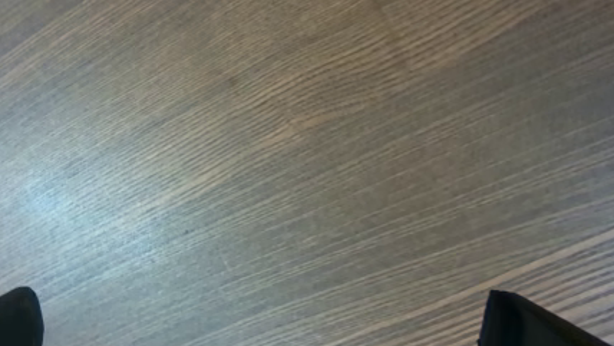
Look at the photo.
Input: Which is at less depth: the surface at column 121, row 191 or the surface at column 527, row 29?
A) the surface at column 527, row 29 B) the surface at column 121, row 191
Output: A)
